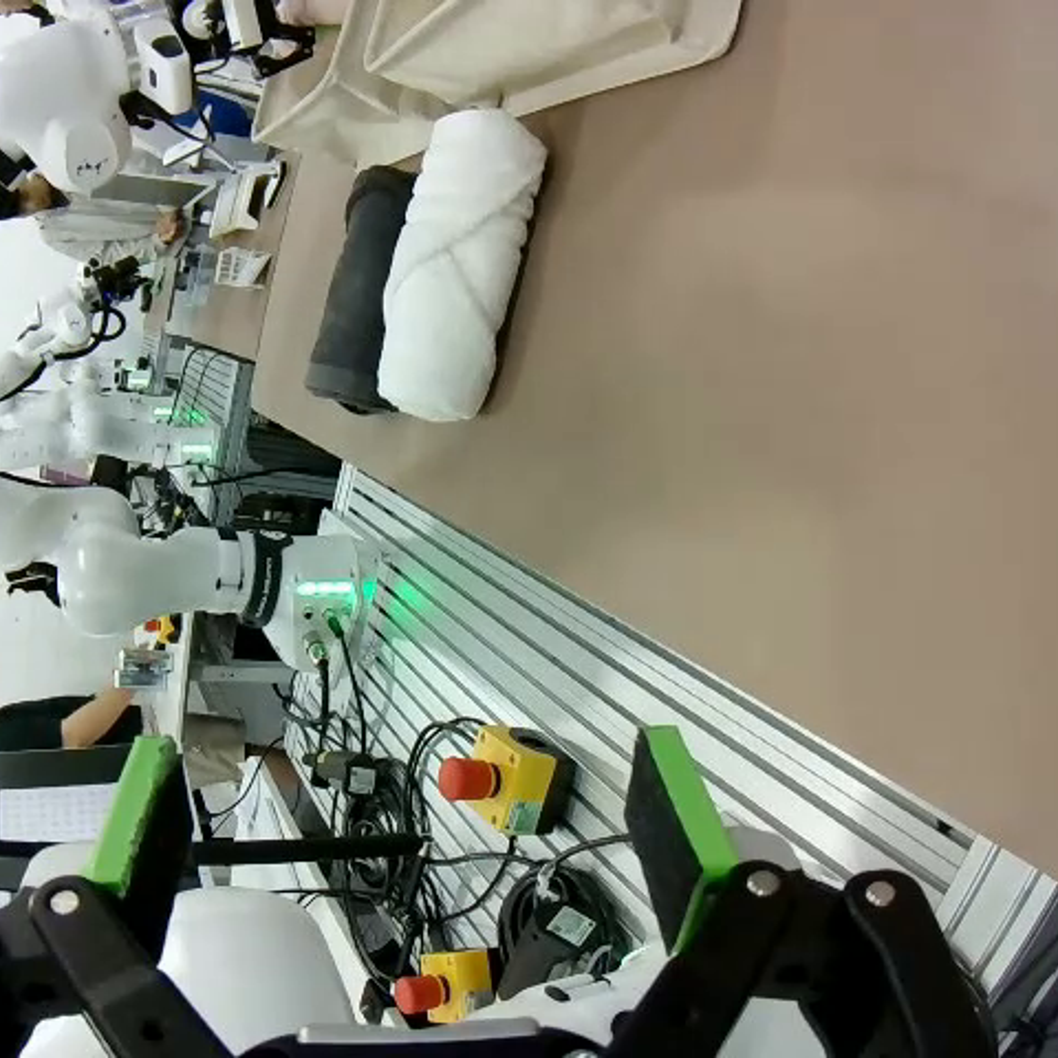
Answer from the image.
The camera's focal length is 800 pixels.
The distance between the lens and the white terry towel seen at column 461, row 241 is 19.8in.
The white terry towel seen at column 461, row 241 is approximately 3.4in in width.
